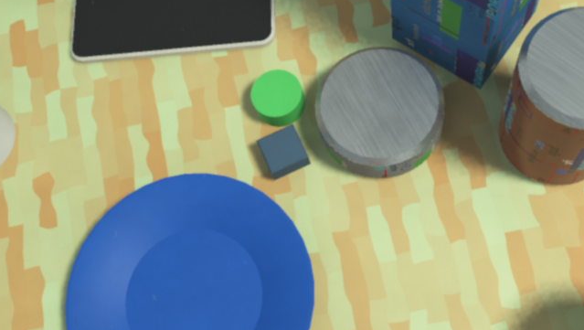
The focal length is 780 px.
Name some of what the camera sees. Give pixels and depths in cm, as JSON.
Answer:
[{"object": "block", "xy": [283, 152], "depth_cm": 52.7}, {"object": "cap", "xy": [278, 98], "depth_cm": 53.8}, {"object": "plate", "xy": [191, 280], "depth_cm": 52.2}, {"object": "phone", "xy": [174, 10], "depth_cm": 58.5}]

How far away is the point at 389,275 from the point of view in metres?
0.508

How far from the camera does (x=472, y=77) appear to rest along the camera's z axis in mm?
530

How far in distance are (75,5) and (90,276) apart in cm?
21.2

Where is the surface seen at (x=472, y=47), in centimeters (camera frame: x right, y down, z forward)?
(11.4, -7.5, 49.2)

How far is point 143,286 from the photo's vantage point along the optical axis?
525 mm

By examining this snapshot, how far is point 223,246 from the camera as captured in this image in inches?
20.71

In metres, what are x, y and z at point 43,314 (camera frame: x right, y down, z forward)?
(-0.167, 0.101, 0.533)

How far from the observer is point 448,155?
20.78 inches

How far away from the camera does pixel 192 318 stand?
1.685ft

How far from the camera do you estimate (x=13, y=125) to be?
57.9 centimetres

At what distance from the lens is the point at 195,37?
1.885 feet

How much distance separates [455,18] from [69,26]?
300 mm
